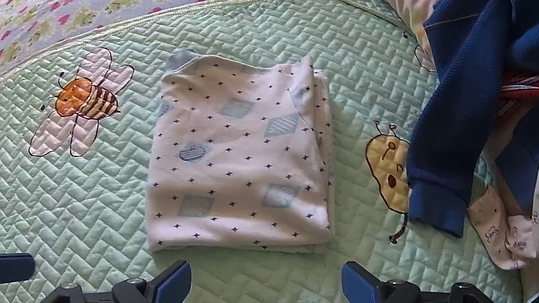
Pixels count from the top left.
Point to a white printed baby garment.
[511, 229]
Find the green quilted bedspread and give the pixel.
[64, 213]
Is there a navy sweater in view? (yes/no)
Yes.
